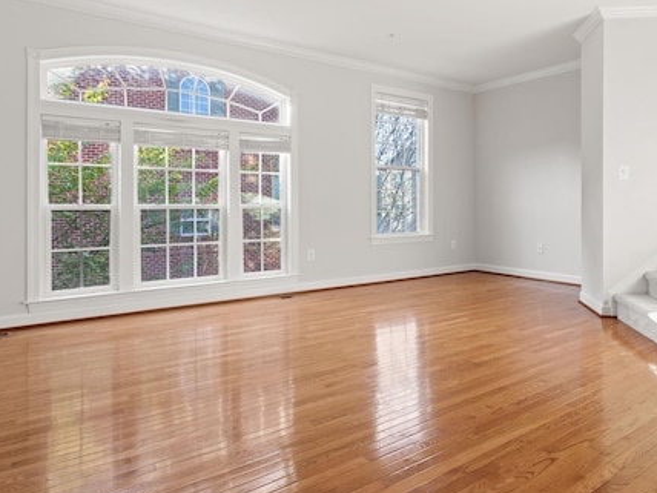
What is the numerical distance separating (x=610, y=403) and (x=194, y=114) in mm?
4208

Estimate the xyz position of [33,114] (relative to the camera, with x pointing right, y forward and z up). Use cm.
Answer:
(-233, 411, 106)

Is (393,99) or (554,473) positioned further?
(393,99)

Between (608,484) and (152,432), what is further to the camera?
(152,432)

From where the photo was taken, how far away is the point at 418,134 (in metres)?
6.48

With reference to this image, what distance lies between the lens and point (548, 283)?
5779mm

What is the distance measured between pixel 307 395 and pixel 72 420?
1.06m

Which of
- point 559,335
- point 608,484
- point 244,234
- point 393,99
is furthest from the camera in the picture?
point 393,99

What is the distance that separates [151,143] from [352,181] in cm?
224

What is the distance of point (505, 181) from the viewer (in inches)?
254

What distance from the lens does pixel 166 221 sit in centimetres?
476

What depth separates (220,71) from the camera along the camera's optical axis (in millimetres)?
4878

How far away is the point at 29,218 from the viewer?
4.14 metres

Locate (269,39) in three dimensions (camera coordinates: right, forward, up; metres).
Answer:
(-0.59, 4.99, 2.12)

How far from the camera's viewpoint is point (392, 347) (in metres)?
3.35

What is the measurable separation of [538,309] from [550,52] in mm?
2918

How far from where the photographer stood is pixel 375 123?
5.98 m

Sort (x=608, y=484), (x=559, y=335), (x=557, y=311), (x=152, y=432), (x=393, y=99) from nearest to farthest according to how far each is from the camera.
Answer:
(x=608, y=484)
(x=152, y=432)
(x=559, y=335)
(x=557, y=311)
(x=393, y=99)

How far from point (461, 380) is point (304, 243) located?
3096 mm

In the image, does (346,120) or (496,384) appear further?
(346,120)

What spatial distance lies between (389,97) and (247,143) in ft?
6.70

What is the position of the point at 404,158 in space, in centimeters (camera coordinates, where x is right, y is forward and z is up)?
(103, 641, 118)

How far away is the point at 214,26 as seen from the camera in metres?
4.69
